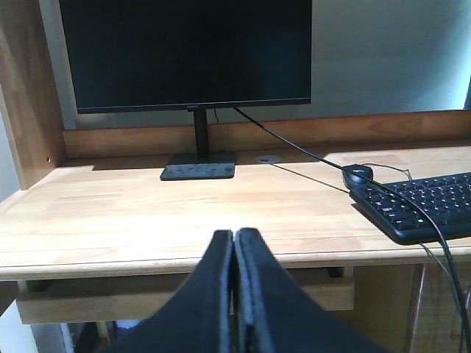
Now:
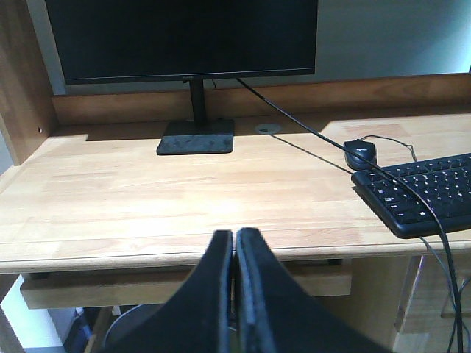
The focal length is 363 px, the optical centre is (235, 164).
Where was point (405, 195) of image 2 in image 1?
[402, 206]
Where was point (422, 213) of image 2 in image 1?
[420, 220]
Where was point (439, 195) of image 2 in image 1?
[436, 206]
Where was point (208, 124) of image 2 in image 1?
[211, 155]
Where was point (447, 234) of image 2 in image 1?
[447, 241]
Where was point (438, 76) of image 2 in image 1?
[430, 112]
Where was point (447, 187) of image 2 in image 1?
[443, 200]
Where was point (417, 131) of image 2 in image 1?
[413, 160]
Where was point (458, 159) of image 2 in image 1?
[453, 178]
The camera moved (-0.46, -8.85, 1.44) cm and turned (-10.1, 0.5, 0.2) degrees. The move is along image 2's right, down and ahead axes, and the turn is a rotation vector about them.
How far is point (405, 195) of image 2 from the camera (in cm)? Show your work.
Match in image 1: (402, 206)
Lens distortion: small
Corrected for the turn = (402, 206) rotated by (10.1, -0.5, -0.2) degrees = (397, 141)
Parallax in y = 141 − 195 = -54 px
Pixels from centre = 141 − 164 = -23 px
Depth = (focal length × move down − pixels from centre × move ahead) / parallax = (363 × (-8.85) − (-23) × 1.44) / (-54) = (-3212.55 − (-33.12)) / (-54) = -3179.43 / (-54) = 58.9 cm
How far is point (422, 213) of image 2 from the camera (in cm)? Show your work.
Match in image 1: (420, 220)
Lens distortion: small
Corrected for the turn = (420, 220) rotated by (10.1, -0.5, -0.2) degrees = (414, 155)
Parallax in y = 155 − 213 = -58 px
Pixels from centre = 155 − 164 = -9 px
Depth = (focal length × move down − pixels from centre × move ahead) / parallax = (363 × (-8.85) − (-9) × 1.44) / (-58) = (-3212.55 − (-12.96)) / (-58) = -3199.59 / (-58) = 55.2 cm
